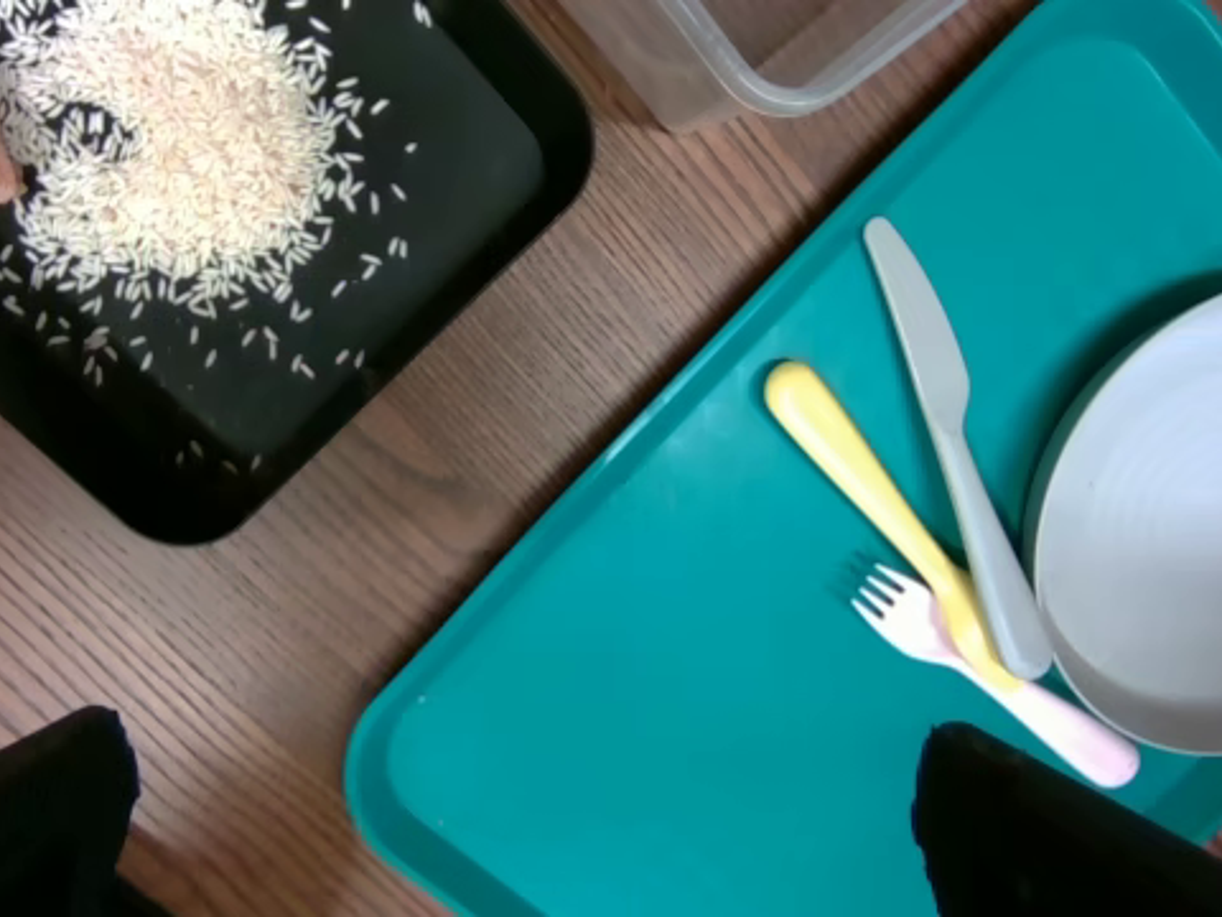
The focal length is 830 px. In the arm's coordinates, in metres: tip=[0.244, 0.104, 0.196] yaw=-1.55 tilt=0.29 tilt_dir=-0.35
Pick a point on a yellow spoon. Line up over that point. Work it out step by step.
Yellow spoon: at (805, 406)
Going straight down, the gripper lands at: (463, 449)
Gap right in the picture ≈ 0.119 m
Gap up in the picture ≈ 0.017 m
Picture right, in the arm's axes = (cos(yaw), sin(yaw)) = (cos(-1.55), sin(-1.55)) = (0.021, -1.000)
Picture up, in the arm's axes = (-sin(yaw), cos(yaw)) = (1.000, 0.021)
Move = gap right × picture right + gap up × picture up = 0.119 × (0.021, -1.000) + 0.017 × (1.000, 0.021) = (0.019, -0.119) m
Goal = tip + move = (0.244, 0.104) + (0.019, -0.119) = (0.263, -0.015) m
Distance to move = √(0.019² + (-0.119)²) = 0.121 m
Lined up before the move (within 0.02 m)? 0.121 ≥ 0.02, so no
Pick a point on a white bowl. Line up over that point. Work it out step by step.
White bowl: at (1182, 556)
Going straight down, the gripper lands at: (463, 449)
Gap right in the picture ≈ 0.284 m
Gap up in the picture ≈ -0.044 m
Picture right, in the arm's axes = (cos(yaw), sin(yaw)) = (cos(-1.55), sin(-1.55)) = (0.021, -1.000)
Picture up, in the arm's axes = (-sin(yaw), cos(yaw)) = (1.000, 0.021)
Move = gap right × picture right + gap up × picture up = 0.284 × (0.021, -1.000) + (-0.044) × (1.000, 0.021) = (-0.038, -0.285) m
Goal = tip + move = (0.244, 0.104) + (-0.038, -0.285) = (0.206, -0.181) m
Distance to move = √((-0.038)² + (-0.285)²) = 0.288 m
Lined up before the move (within 0.02 m)? 0.288 ≥ 0.02, so no
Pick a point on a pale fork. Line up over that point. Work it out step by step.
Pale fork: at (894, 602)
Going straight down, the gripper lands at: (463, 449)
Gap right in the picture ≈ 0.163 m
Gap up in the picture ≈ -0.058 m
Picture right, in the arm's axes = (cos(yaw), sin(yaw)) = (cos(-1.55), sin(-1.55)) = (0.021, -1.000)
Picture up, in the arm's axes = (-sin(yaw), cos(yaw)) = (1.000, 0.021)
Move = gap right × picture right + gap up × picture up = 0.163 × (0.021, -1.000) + (-0.058) × (1.000, 0.021) = (-0.055, -0.164) m
Goal = tip + move = (0.244, 0.104) + (-0.055, -0.164) = (0.189, -0.060) m
Distance to move = √((-0.055)² + (-0.164)²) = 0.173 m
Lined up before the move (within 0.02 m)? 0.173 ≥ 0.02, so no
